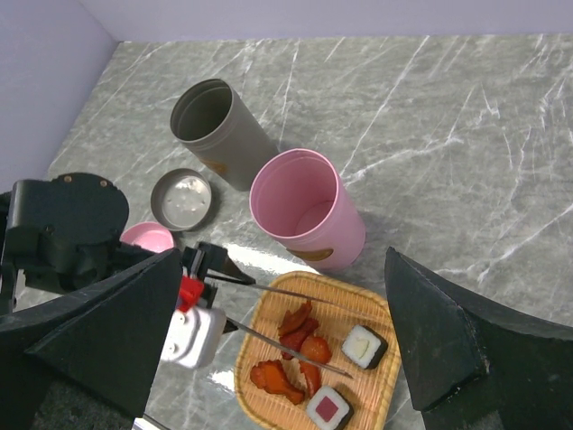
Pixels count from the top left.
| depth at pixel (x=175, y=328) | 24.3 cm |
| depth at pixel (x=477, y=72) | 52.6 cm |
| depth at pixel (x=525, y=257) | 41.6 cm |
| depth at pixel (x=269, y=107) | 65.4 cm |
